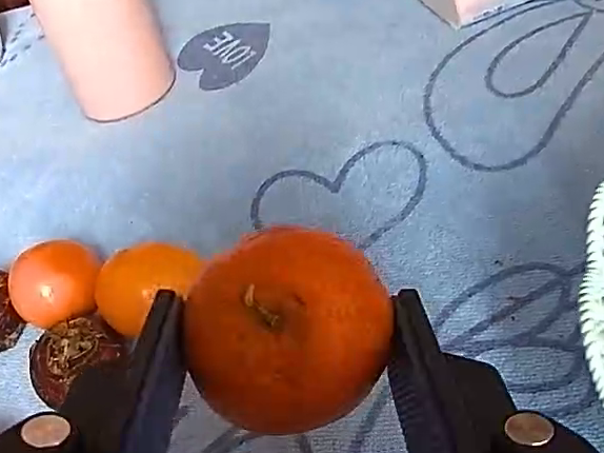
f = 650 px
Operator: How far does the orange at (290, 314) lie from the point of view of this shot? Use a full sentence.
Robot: Relative to the camera, the orange at (290, 314) sits at a depth of 10.2 cm.
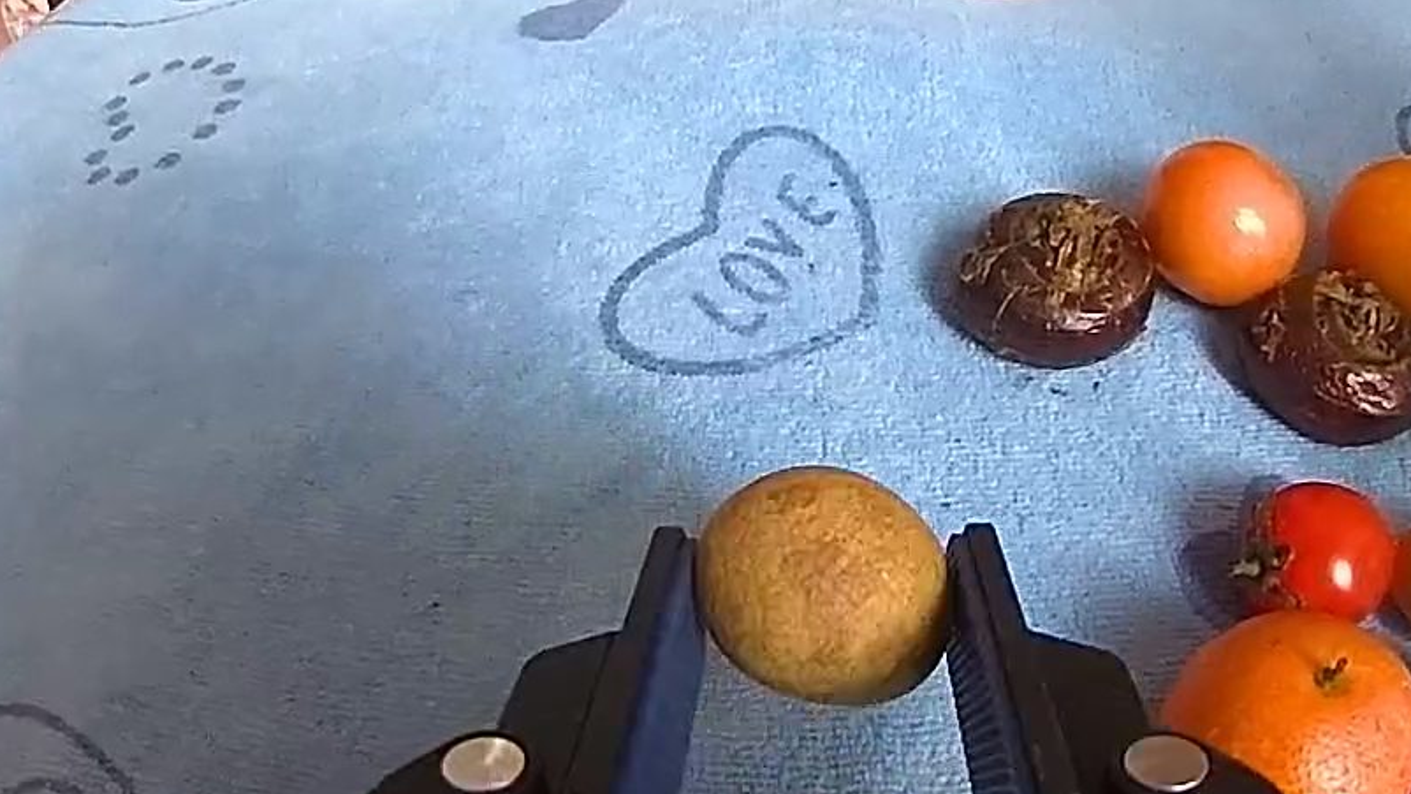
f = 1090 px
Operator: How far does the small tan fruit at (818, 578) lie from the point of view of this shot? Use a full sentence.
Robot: Relative to the camera, the small tan fruit at (818, 578) sits at a depth of 10.5 cm.
